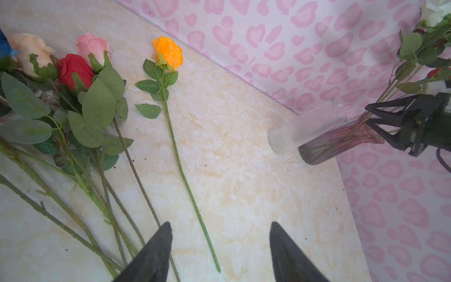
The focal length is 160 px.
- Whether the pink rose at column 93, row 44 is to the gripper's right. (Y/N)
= N.
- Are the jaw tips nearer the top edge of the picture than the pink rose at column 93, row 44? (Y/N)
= N.
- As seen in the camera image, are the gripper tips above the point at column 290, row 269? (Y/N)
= Y.
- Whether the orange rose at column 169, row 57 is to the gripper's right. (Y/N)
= N.
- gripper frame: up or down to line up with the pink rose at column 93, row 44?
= up
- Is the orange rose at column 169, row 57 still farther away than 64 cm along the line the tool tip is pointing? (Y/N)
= N.
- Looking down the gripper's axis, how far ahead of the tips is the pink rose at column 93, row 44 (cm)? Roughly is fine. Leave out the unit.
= 26
